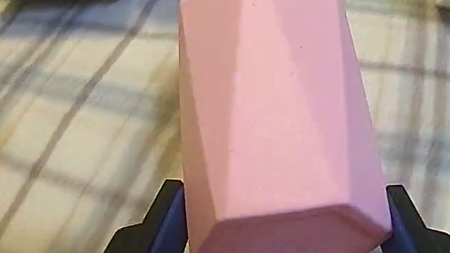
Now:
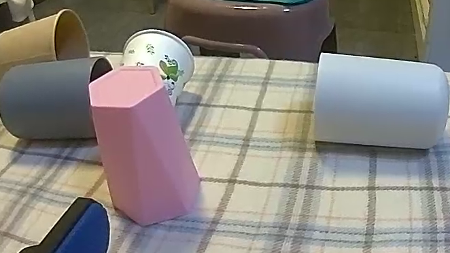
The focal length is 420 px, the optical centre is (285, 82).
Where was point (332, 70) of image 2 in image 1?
out of view
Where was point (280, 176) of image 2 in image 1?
[395, 54]
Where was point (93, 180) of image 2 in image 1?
[106, 53]
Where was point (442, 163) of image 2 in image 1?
out of view
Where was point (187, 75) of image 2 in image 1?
out of view
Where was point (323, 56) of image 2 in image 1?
out of view
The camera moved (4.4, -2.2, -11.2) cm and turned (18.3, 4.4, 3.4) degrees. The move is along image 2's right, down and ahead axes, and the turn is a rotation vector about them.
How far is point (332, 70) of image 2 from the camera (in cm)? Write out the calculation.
In image 1: out of view, so can't triangulate
Depth by eye ≈ 31.5 cm
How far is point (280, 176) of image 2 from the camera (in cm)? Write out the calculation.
In image 1: (395, 54)
Lens distortion: small
Without the rotation = (395, 54) rotated by (-18.3, -4.4, -3.4) degrees = (366, 184)
Disparity in x = 366 - 280 = 86 px
Pixels from centre = 366 - 285 = 81 px
Depth = (focal length * move right - pixels from centre * move ahead) / disparity = (420 * 4.4 - 81 * (-11.2)) / 86 = (1848 - (-907.2)) / 86 = 2755.2 / 86 = 32.0 cm
